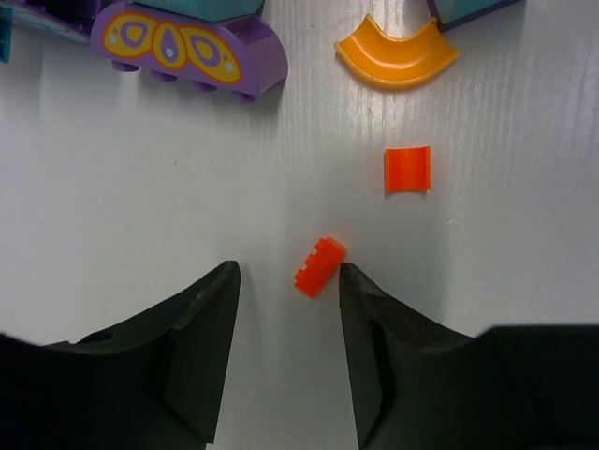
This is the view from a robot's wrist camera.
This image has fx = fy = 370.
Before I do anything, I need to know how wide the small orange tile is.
1.7 centimeters
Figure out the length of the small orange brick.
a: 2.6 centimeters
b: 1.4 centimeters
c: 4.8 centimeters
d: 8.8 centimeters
a
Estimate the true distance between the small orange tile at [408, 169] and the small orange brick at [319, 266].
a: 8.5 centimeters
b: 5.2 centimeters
b
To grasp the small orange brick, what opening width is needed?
1.3 centimeters
